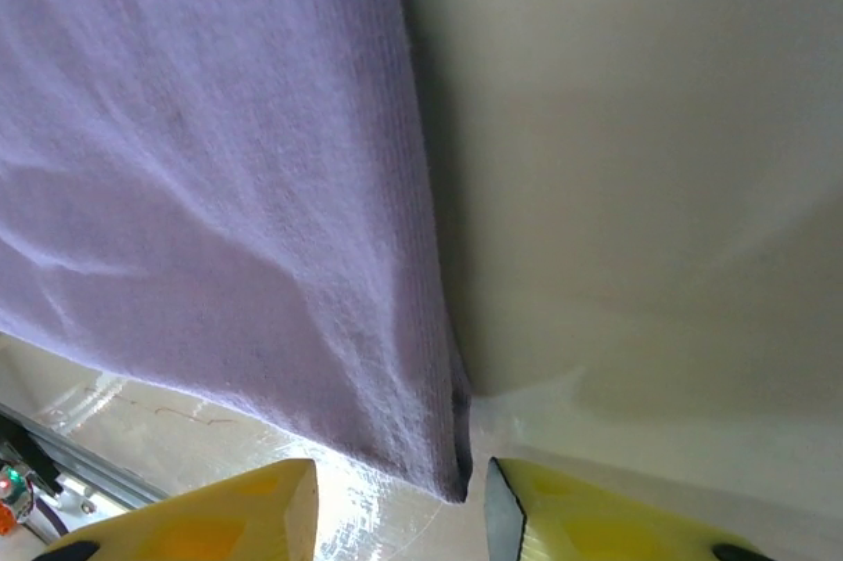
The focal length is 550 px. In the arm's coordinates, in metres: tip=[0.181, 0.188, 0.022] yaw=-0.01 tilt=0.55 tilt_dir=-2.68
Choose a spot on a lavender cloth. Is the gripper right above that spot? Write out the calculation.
Lavender cloth: at (194, 214)
Going straight down, the gripper lands at: (411, 473)
Error right in the picture: about -0.042 m
Error up in the picture: about 0.039 m
Picture right, in the arm's axes = (cos(yaw), sin(yaw)) = (cos(-0.01), sin(-0.01)) = (1.000, -0.010)
Picture up, in the arm's axes = (-sin(yaw), cos(yaw)) = (0.010, 1.000)
Move = error right * picture right + error up * picture up = -0.042 * (1.000, -0.010) + 0.039 * (0.010, 1.000) = (-0.042, 0.039) m
Target = tip + move = (0.181, 0.188) + (-0.042, 0.039) = (0.139, 0.227) m
Distance to move = sqrt((-0.042)^2 + 0.039^2) = 0.057 m
Lined up (within 0.02 m)? 0.057 >= 0.02, so no
